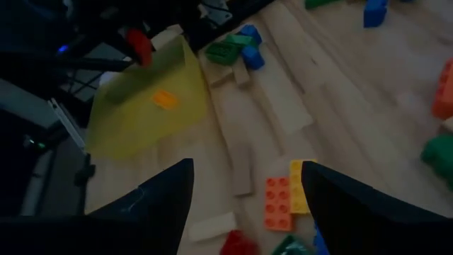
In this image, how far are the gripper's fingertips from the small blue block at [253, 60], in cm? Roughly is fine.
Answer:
Looks like 33 cm.
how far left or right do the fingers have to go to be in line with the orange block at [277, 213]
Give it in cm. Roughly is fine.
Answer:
Probably 5 cm right.
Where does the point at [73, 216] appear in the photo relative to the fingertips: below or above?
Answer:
The point at [73, 216] appears below the fingertips in the photo.
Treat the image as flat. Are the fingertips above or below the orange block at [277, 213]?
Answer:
The fingertips appear above the orange block at [277, 213] in the image.
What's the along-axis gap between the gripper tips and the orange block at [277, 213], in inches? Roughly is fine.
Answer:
5 in along the approach axis.
